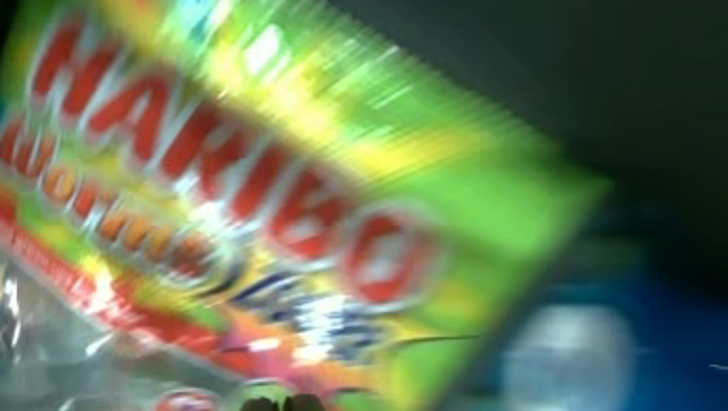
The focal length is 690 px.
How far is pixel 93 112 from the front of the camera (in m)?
0.168

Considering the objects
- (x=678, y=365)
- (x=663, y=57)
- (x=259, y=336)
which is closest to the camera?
(x=678, y=365)

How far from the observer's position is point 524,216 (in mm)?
161

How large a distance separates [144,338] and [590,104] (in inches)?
4.96

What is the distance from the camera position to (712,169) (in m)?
0.159

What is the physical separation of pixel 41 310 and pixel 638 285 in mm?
151

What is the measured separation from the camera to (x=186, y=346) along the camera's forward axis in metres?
0.179

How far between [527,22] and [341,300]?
0.078 m

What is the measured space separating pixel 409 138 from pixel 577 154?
1.49 inches

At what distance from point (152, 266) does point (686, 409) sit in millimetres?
124

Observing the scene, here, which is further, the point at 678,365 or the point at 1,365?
the point at 1,365

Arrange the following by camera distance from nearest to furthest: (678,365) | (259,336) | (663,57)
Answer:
(678,365) → (663,57) → (259,336)

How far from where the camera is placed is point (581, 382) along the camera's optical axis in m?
0.138

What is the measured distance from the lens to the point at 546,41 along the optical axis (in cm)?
15.7

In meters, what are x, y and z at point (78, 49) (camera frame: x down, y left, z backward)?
(-0.040, 0.073, -0.165)

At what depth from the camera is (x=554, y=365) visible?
0.469ft

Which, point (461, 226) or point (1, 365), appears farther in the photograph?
point (1, 365)

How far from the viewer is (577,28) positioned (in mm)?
156

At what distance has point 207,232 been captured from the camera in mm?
172

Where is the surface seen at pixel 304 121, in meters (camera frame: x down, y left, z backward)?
(-0.020, 0.015, -0.163)

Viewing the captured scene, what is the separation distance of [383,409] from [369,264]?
3.9 cm

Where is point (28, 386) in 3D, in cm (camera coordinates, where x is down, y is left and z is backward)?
(5.1, 9.5, -18.3)
